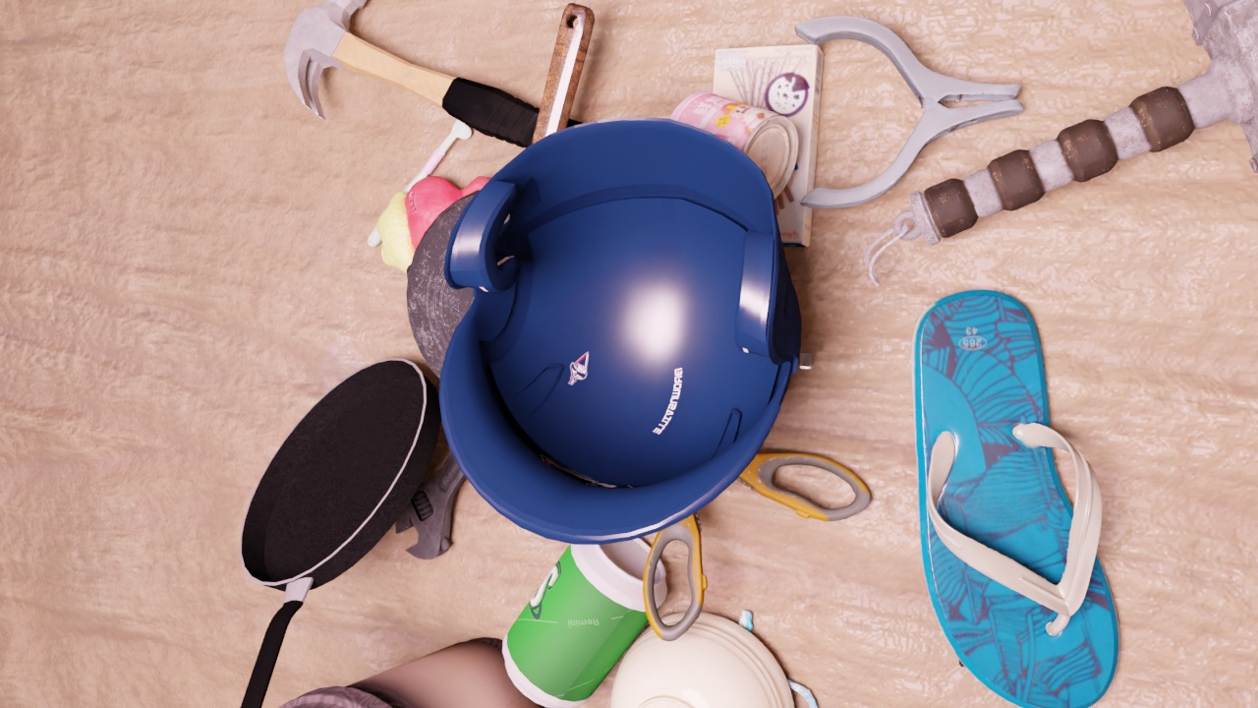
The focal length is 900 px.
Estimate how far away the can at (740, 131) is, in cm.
65.0
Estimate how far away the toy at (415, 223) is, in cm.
81.2
